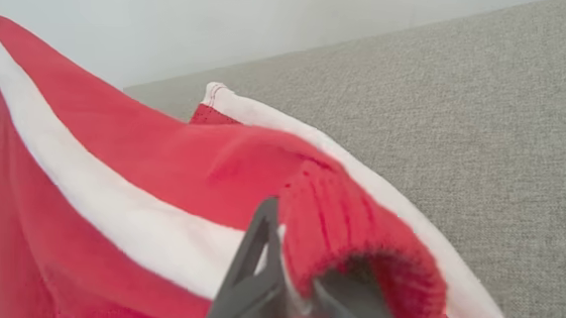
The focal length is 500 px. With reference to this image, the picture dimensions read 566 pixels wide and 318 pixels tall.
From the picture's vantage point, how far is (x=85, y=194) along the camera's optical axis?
0.606 feet

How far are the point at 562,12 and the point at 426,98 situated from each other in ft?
0.389

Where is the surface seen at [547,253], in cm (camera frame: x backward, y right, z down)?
(-17.1, 9.6, 3.4)

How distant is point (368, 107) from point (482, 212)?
0.378ft

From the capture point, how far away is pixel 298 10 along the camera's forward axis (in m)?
0.576

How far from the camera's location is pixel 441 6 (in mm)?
516

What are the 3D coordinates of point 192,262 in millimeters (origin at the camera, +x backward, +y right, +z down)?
(-152, -28, 32)

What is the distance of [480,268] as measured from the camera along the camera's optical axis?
17.8cm

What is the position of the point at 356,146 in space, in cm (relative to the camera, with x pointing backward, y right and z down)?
(-26.6, 4.0, -0.6)

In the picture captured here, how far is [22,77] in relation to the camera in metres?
0.264

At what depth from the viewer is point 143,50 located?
693 millimetres

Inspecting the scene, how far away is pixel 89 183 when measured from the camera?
18.8cm

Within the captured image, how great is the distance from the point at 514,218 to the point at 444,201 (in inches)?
1.20

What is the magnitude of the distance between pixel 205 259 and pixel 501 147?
148 millimetres

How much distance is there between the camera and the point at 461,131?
0.242 metres

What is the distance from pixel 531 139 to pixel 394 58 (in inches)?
5.61

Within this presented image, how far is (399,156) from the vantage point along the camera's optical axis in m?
0.245
